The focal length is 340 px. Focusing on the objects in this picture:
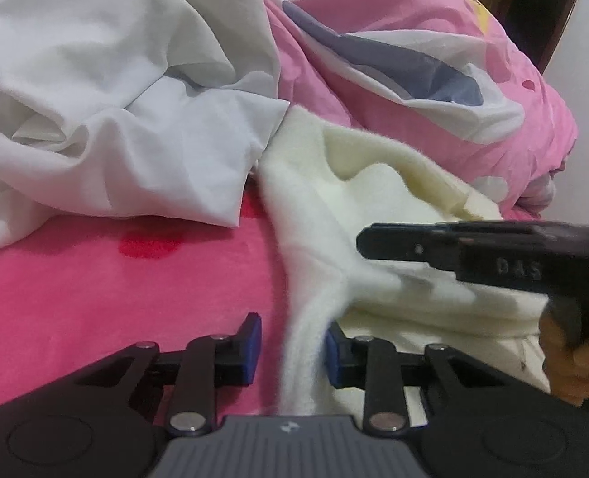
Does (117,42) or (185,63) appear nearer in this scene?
(117,42)

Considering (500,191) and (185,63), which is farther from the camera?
(500,191)

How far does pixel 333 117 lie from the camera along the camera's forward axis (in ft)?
0.994

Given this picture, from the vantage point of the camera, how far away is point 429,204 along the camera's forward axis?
1.018 feet

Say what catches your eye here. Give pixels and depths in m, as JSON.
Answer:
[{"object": "cream fleece garment", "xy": [373, 197], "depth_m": 0.265}, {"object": "pink quilt", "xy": [421, 25], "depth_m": 0.293}, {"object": "crumpled white clothes", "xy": [103, 93], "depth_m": 0.149}, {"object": "pink bedcover", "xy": [81, 296], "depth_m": 0.129}]

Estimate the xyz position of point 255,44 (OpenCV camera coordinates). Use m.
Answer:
(-0.029, -0.150, 0.228)

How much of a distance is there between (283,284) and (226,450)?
13.9 centimetres

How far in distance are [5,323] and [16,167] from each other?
2.73 inches

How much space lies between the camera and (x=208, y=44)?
20.8cm

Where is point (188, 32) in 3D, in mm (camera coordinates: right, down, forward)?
(-72, -144, 195)

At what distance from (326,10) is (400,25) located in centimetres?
7.9

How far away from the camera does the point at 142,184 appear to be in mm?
151

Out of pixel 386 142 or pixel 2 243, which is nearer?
pixel 2 243

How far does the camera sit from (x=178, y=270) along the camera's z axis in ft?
0.550

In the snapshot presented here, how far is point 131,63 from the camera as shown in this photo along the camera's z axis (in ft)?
0.556

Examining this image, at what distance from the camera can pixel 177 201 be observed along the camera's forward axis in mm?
170

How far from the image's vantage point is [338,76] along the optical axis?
11.92 inches

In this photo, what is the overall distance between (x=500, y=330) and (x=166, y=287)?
0.740 ft
